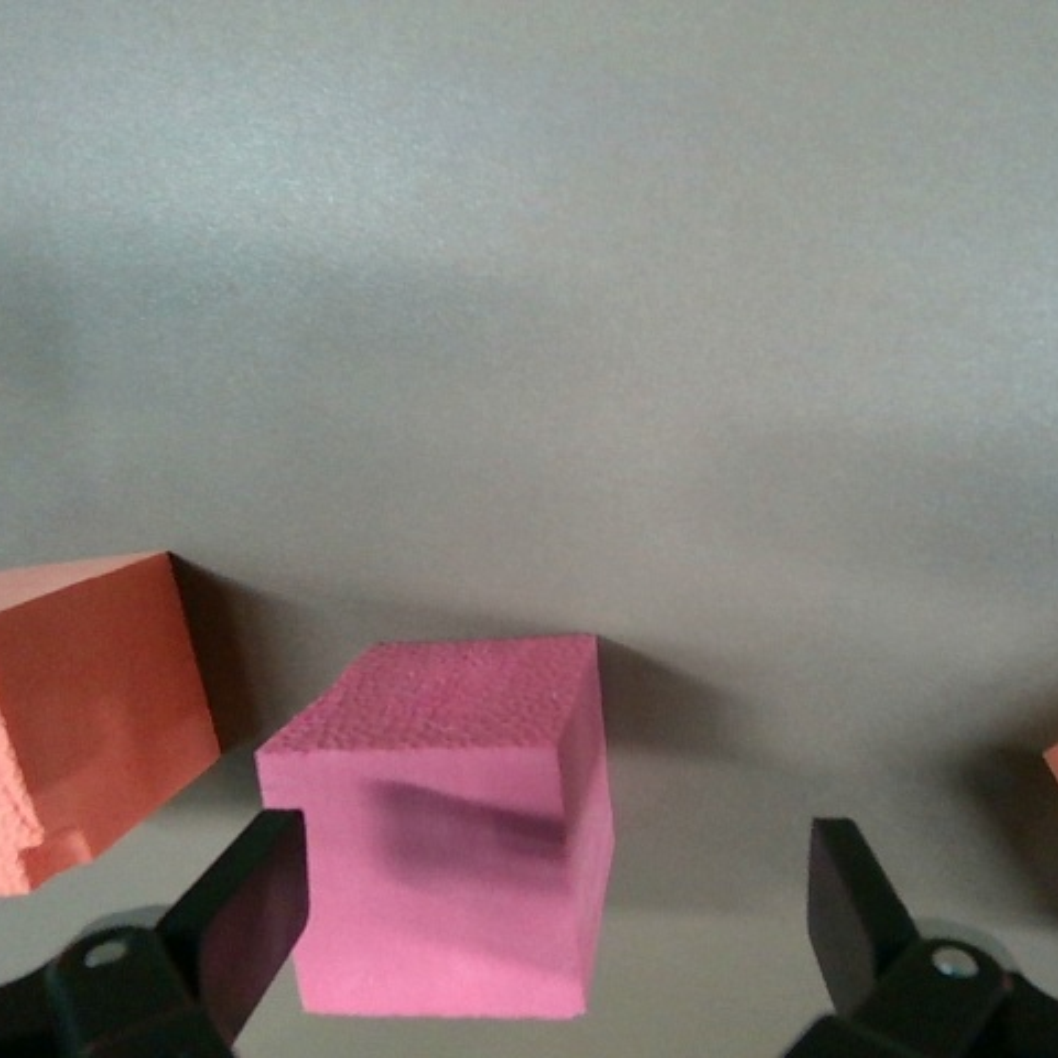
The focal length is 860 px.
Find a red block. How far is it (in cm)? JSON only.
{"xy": [56, 715], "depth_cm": 17.9}
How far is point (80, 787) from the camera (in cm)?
18.3
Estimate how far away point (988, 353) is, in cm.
18.8
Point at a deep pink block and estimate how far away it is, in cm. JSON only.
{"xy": [446, 770], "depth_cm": 15.9}
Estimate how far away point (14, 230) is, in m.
0.207
